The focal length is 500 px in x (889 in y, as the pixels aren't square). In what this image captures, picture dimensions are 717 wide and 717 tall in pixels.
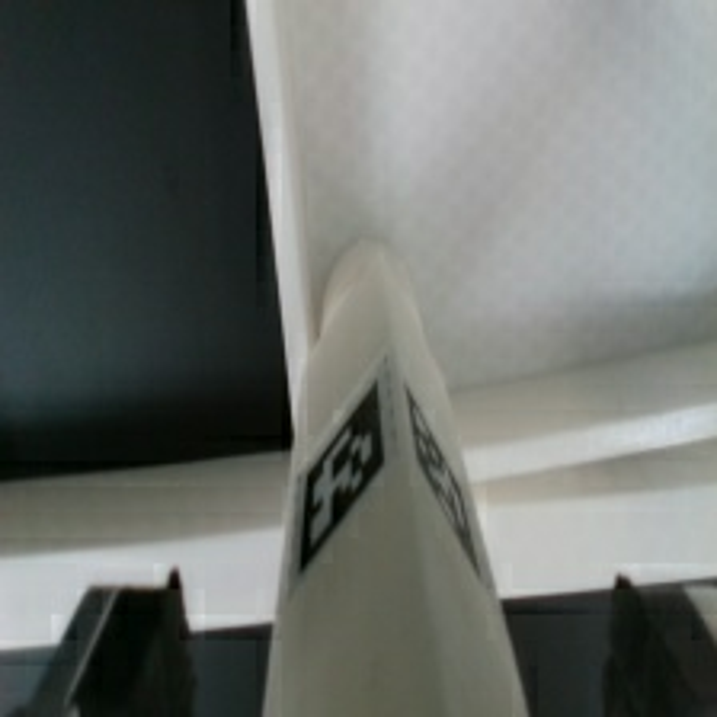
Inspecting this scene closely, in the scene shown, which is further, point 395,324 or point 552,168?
point 552,168

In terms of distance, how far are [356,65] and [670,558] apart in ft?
0.458

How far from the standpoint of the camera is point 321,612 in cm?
8.0

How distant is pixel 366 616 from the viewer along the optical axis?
0.237 feet

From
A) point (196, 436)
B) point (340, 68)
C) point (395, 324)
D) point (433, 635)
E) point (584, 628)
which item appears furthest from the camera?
point (584, 628)

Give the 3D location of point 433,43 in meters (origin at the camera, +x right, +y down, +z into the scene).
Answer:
(0.022, -0.055, 0.160)

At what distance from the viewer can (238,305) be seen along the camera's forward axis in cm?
17.7

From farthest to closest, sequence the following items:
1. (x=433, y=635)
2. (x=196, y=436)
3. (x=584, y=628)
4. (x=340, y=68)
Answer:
1. (x=584, y=628)
2. (x=196, y=436)
3. (x=340, y=68)
4. (x=433, y=635)

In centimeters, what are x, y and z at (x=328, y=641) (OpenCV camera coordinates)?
(-0.5, 2.4, 7.6)

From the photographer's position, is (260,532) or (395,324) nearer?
(395,324)

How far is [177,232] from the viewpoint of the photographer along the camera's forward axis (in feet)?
0.562

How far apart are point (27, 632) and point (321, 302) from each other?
115 mm

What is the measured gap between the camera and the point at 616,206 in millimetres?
172

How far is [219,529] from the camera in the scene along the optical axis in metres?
0.165

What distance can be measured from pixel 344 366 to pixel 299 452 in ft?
0.054

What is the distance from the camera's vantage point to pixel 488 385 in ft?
0.606

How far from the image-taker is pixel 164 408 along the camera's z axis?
0.184m

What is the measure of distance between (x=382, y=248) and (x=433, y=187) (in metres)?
0.021

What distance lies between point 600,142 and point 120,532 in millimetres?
174

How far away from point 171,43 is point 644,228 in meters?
0.160

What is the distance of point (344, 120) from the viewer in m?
0.164

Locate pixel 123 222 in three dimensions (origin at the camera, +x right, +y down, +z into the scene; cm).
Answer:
(-8.1, -2.5, 17.0)

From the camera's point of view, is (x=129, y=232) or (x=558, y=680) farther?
(x=558, y=680)
